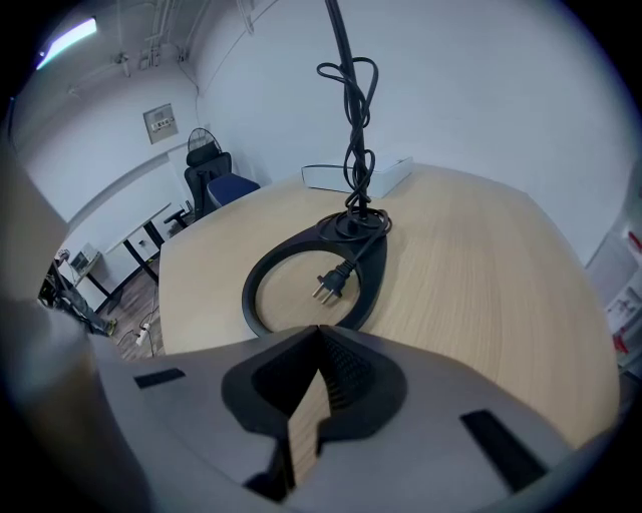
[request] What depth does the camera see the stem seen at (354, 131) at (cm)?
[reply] 12.8 centimetres.
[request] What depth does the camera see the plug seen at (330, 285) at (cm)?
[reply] 14.0 centimetres.
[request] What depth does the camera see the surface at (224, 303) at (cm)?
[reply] 16.4 centimetres.
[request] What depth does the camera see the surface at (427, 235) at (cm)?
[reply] 19.8 centimetres.
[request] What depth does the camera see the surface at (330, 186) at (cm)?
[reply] 38.8 centimetres.
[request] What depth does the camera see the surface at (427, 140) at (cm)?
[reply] 53.2 centimetres.
